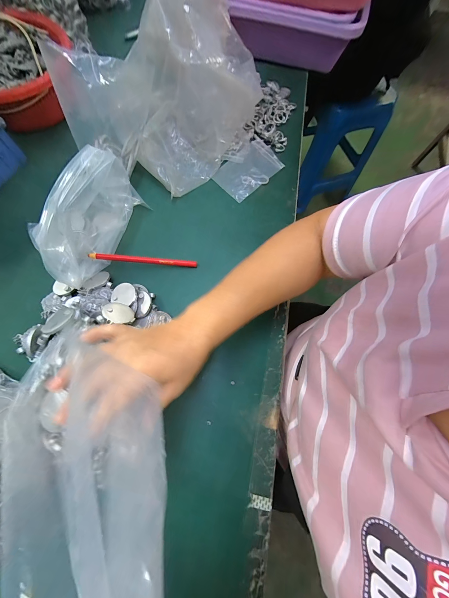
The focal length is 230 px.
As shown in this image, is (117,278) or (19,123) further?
(19,123)

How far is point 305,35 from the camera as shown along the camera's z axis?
0.452 m

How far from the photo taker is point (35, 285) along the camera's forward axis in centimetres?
34.5

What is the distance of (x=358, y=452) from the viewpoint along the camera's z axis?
185 millimetres

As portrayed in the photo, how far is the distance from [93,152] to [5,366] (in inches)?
11.99

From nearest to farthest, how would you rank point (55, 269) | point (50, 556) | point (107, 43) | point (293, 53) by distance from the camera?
1. point (50, 556)
2. point (55, 269)
3. point (293, 53)
4. point (107, 43)

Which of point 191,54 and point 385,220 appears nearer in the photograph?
point 385,220

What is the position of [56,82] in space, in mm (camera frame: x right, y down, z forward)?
(-218, -279, 295)

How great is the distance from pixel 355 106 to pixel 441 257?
0.983m

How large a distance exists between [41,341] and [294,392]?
323 mm

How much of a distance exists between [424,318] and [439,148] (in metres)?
1.538

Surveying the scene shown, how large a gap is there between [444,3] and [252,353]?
79.64 inches

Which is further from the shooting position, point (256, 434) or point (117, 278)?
point (117, 278)

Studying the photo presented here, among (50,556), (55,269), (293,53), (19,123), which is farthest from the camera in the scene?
(293,53)

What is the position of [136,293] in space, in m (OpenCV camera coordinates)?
(-0.127, -0.007, 0.325)

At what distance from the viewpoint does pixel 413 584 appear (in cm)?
12.6

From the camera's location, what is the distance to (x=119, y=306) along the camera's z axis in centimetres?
30.4

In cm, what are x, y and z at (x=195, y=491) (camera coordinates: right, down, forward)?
(-3.5, 23.5, 27.2)

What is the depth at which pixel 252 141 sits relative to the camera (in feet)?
1.476

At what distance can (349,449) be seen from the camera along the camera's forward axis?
0.192 meters

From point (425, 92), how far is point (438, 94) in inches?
3.37

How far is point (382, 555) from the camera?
143mm

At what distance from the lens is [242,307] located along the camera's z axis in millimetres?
244
